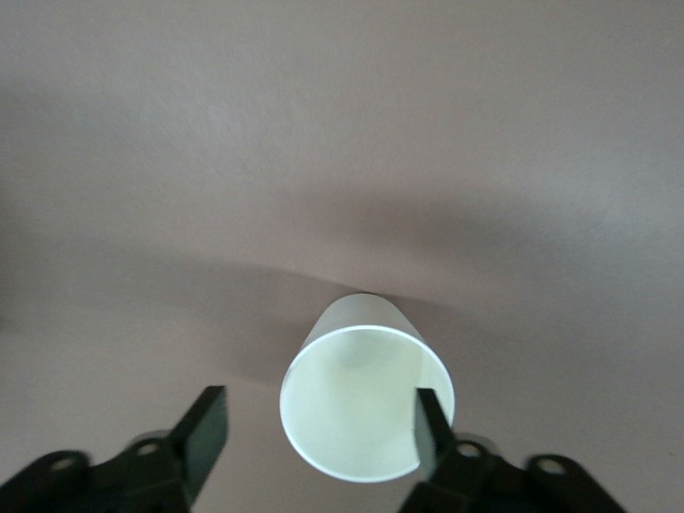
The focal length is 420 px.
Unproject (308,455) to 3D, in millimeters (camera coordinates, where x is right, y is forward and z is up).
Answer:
(-17, 185, -87)

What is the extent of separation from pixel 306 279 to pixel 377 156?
0.084m

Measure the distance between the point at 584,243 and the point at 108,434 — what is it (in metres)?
0.330

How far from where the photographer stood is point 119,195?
24.2cm

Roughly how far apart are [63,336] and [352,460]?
20.0 cm

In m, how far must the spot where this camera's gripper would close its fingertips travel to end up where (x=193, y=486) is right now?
0.055

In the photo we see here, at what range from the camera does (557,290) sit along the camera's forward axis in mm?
253

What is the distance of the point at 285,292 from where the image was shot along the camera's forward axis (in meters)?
0.254

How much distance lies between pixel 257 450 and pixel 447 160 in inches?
8.80

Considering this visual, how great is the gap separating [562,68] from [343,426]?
227 millimetres

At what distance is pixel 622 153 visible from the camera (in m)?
0.236

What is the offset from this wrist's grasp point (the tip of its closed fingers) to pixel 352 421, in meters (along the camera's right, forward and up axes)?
(0.014, 0.054, -0.023)

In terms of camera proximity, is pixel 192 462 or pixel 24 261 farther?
pixel 24 261

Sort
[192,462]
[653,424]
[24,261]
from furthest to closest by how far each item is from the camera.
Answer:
[653,424]
[24,261]
[192,462]

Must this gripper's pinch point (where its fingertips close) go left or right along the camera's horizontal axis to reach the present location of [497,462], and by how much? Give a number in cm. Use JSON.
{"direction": "right", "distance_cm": 5.3}

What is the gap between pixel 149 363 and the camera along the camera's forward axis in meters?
0.265

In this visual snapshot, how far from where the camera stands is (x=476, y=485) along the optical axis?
0.317 feet

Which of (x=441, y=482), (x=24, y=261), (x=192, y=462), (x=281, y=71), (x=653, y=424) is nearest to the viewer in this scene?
(x=441, y=482)

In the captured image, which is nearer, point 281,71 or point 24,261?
point 281,71

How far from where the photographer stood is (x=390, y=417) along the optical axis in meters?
0.218

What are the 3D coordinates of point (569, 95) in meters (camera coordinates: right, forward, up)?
(0.125, 0.229, 0.092)

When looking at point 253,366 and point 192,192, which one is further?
point 253,366

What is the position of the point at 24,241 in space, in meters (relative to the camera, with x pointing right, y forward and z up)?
(-0.194, 0.248, 0.012)

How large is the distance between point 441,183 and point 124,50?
0.191 metres

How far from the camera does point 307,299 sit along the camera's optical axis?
0.255 meters

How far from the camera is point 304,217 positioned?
0.801 feet

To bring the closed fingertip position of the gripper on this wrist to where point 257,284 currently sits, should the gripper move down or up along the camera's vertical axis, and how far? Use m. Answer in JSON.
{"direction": "up", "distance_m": 0.048}
